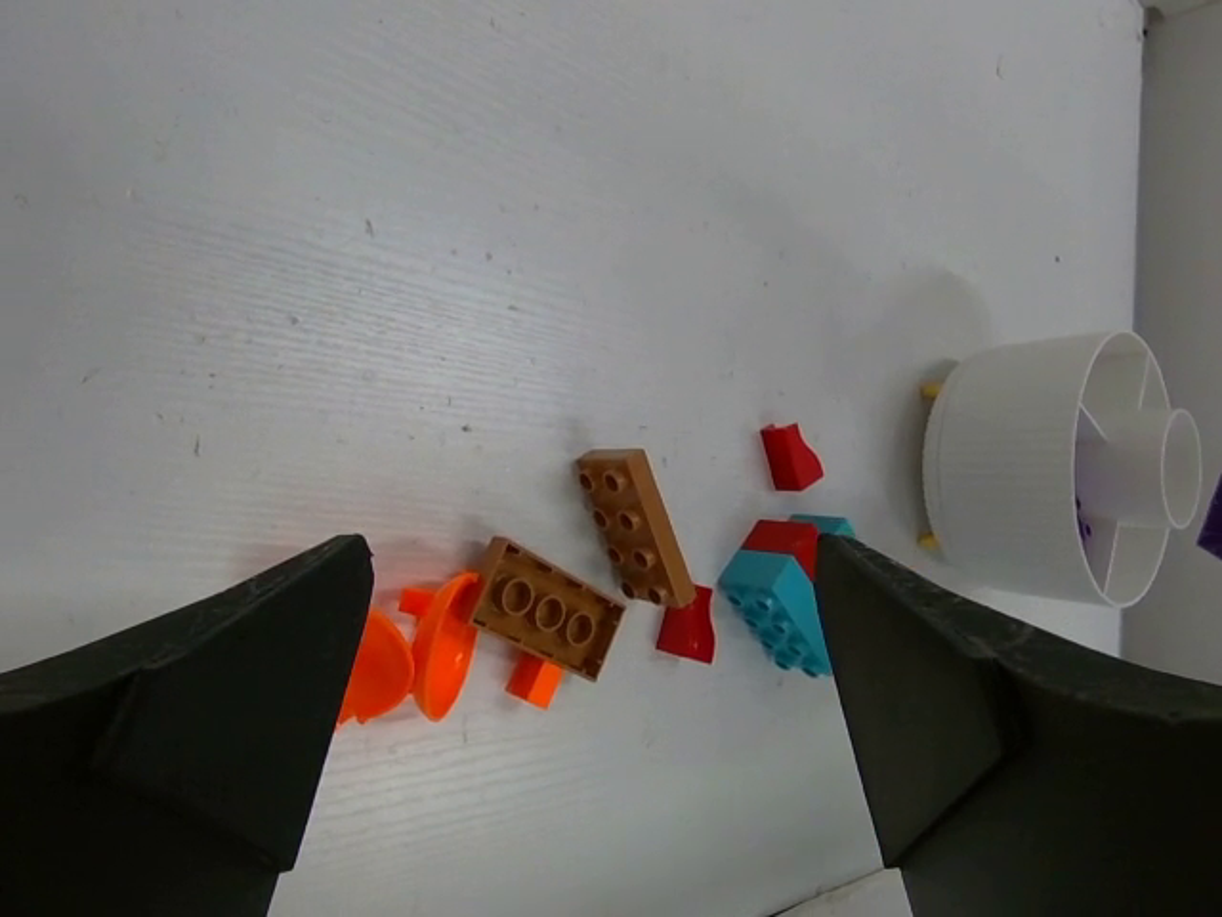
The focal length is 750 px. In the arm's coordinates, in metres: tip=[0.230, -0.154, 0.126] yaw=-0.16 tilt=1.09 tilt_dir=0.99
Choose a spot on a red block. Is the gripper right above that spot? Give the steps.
Red block: at (795, 467)
Spot straight below the gripper: (375, 534)
Offset right in the picture ≈ 0.192 m
Offset up in the picture ≈ 0.026 m
Picture right, in the arm's axes = (cos(yaw), sin(yaw)) = (cos(-0.16), sin(-0.16)) = (0.987, -0.159)
Picture up, in the arm's axes = (-sin(yaw), cos(yaw)) = (0.159, 0.987)
Move = offset right × picture right + offset up × picture up = 0.192 × (0.987, -0.159) + 0.026 × (0.159, 0.987) = (0.194, -0.005) m
Target = tip + move = (0.230, -0.154) + (0.194, -0.005) = (0.424, -0.159) m
Distance to move = √(0.194² + (-0.005)²) = 0.194 m
Lined up (within 0.02 m)? 0.194 ≥ 0.02, so no
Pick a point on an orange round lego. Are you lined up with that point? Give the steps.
Orange round lego: at (384, 669)
Spot straight below the gripper: (375, 534)
Offset right in the picture ≈ -0.004 m
Offset up in the picture ≈ -0.040 m
Picture right, in the arm's axes = (cos(yaw), sin(yaw)) = (cos(-0.16), sin(-0.16)) = (0.987, -0.159)
Picture up, in the arm's axes = (-sin(yaw), cos(yaw)) = (0.159, 0.987)
Move = offset right × picture right + offset up × picture up = -0.004 × (0.987, -0.159) + (-0.040) × (0.159, 0.987) = (-0.010, -0.039) m
Target = tip + move = (0.230, -0.154) + (-0.010, -0.039) = (0.220, -0.193) m
Distance to move = √((-0.010)² + (-0.039)²) = 0.040 m
Lined up (within 0.02 m)? 0.040 ≥ 0.02, so no
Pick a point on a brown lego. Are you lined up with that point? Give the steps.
Brown lego: at (617, 478)
Spot straight below the gripper: (375, 534)
Offset right in the picture ≈ 0.078 m
Offset up in the picture ≈ 0.019 m
Picture right, in the arm's axes = (cos(yaw), sin(yaw)) = (cos(-0.16), sin(-0.16)) = (0.987, -0.159)
Picture up, in the arm's axes = (-sin(yaw), cos(yaw)) = (0.159, 0.987)
Move = offset right × picture right + offset up × picture up = 0.078 × (0.987, -0.159) + 0.019 × (0.159, 0.987) = (0.080, 0.006) m
Target = tip + move = (0.230, -0.154) + (0.080, 0.006) = (0.310, -0.148) m
Distance to move = √(0.080² + 0.006²) = 0.080 m
Lined up (within 0.02 m)? 0.080 ≥ 0.02, so no
